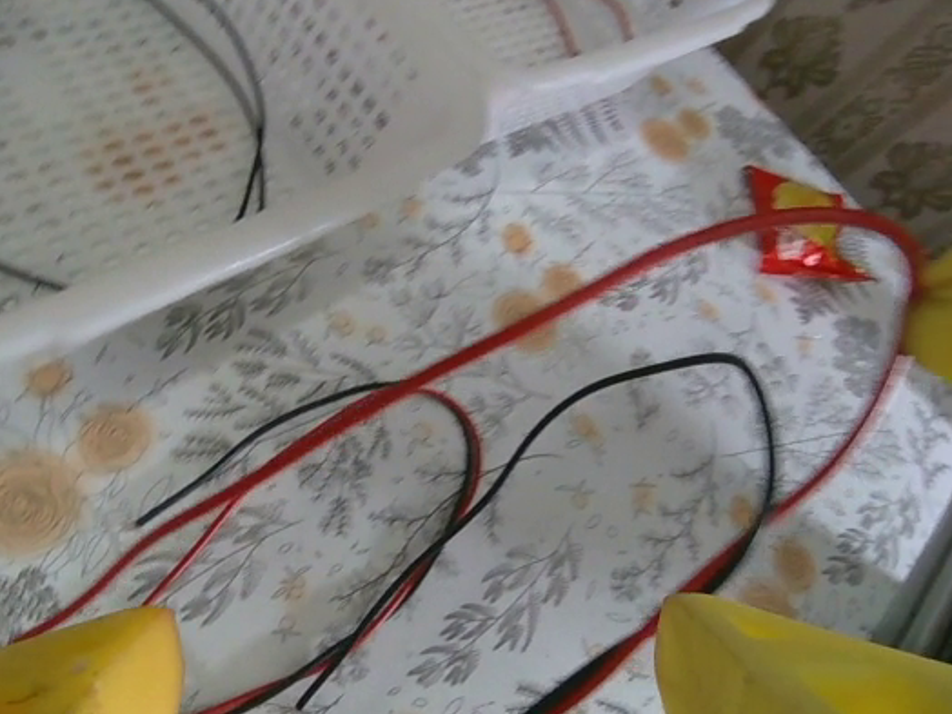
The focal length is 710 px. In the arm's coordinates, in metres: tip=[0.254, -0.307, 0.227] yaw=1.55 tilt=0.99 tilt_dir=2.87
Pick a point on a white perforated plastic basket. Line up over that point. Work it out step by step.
White perforated plastic basket: at (59, 126)
Where the gripper would land: (228, 712)
Error right in the image ≈ -0.109 m
Error up in the image ≈ 0.255 m
Image right, in the arm's axes = (cos(yaw), sin(yaw)) = (cos(1.55), sin(1.55)) = (0.021, 1.000)
Image up, in the arm's axes = (-sin(yaw), cos(yaw)) = (-1.000, 0.021)
Move = error right × image right + error up × image up = -0.109 × (0.021, 1.000) + 0.255 × (-1.000, 0.021) = (-0.257, -0.104) m
Target = tip + move = (0.254, -0.307) + (-0.257, -0.104) = (-0.003, -0.411) m
Length of the move = √((-0.257)² + (-0.104)²) = 0.277 m
Lined up before the move (within 0.02 m)? 0.277 ≥ 0.02, so no
